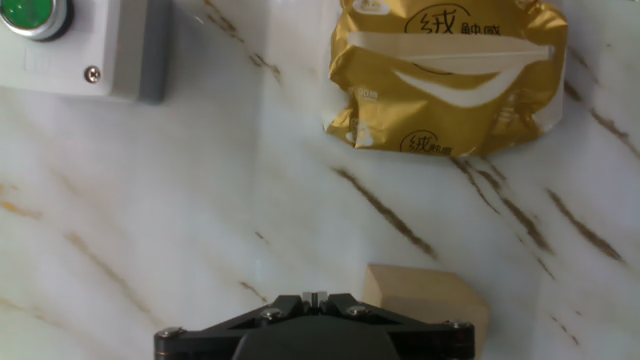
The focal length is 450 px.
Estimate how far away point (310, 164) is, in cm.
29.1
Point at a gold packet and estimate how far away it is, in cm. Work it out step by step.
Location: (447, 68)
Edge pixels: (330, 78), (562, 78)
Size in the image = 562 - 330 = 232 px
True size ≈ 12.6 cm
Depth = focal length * true size / size in the image = 450 * 12.6 / 232 = 24.4 cm
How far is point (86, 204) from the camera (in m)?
0.29
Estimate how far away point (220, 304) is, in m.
0.30
